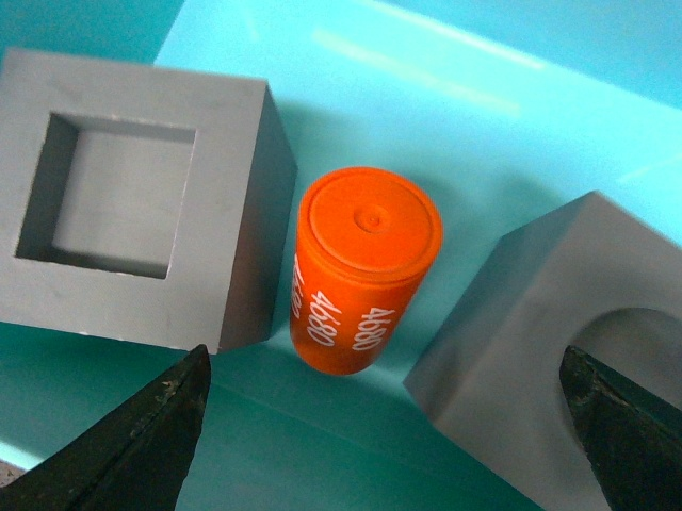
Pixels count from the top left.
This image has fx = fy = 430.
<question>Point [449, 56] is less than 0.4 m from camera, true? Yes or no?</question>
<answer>yes</answer>
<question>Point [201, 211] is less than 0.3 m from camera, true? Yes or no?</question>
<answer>yes</answer>
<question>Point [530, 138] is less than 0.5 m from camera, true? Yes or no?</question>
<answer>yes</answer>
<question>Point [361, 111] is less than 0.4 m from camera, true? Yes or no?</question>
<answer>yes</answer>
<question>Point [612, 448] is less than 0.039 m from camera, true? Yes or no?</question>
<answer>no</answer>
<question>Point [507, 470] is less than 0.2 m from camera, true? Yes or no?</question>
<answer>yes</answer>
